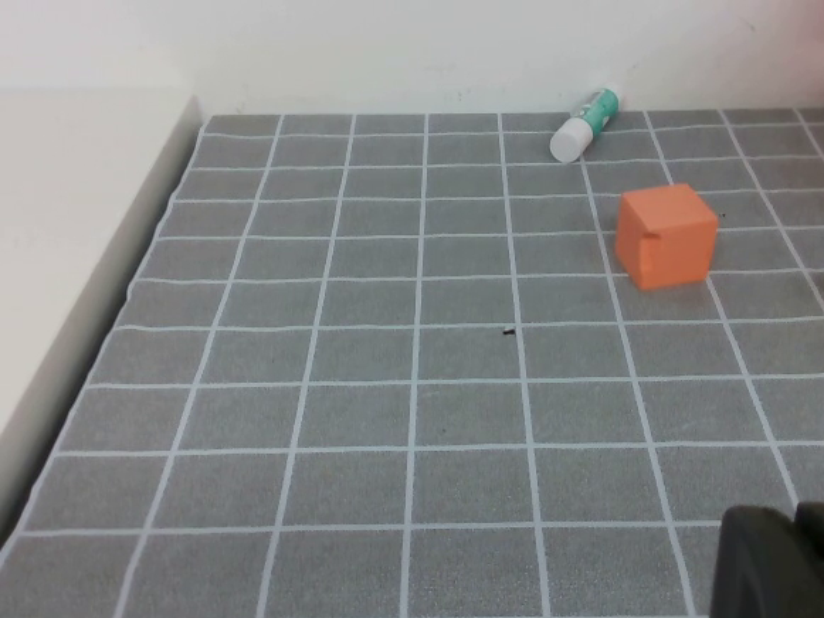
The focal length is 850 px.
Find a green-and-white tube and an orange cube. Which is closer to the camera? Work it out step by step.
Green-and-white tube: at (585, 124), depth ~ 53.0 cm
Orange cube: at (667, 226), depth ~ 41.5 cm
Compare the depths: 41.5 < 53.0
Closer: orange cube
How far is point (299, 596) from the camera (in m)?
0.302
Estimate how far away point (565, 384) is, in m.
0.383
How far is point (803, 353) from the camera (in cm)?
39.6
